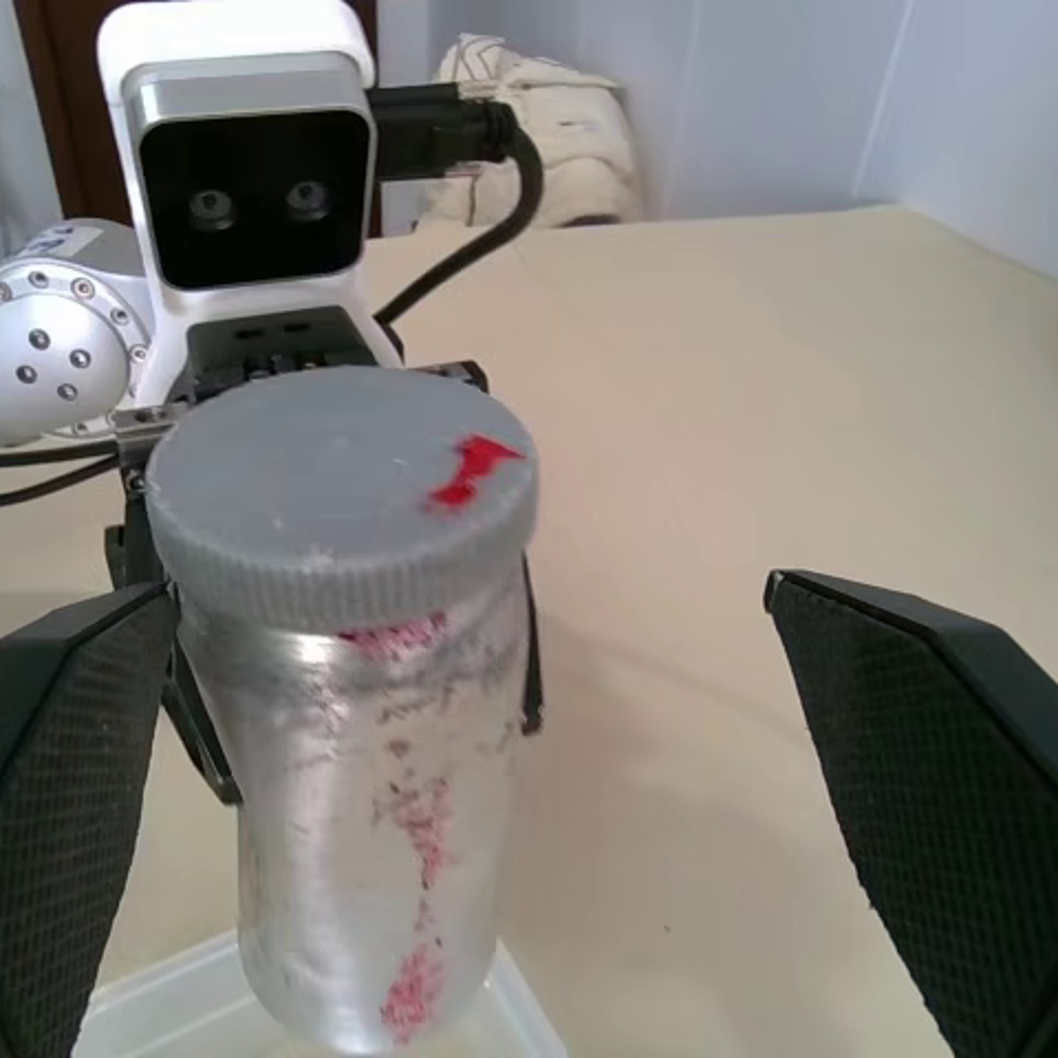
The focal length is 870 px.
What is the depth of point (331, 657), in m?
0.098
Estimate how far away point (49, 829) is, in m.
0.068
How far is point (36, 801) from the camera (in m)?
0.065
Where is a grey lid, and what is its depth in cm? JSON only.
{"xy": [305, 505], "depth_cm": 9.7}
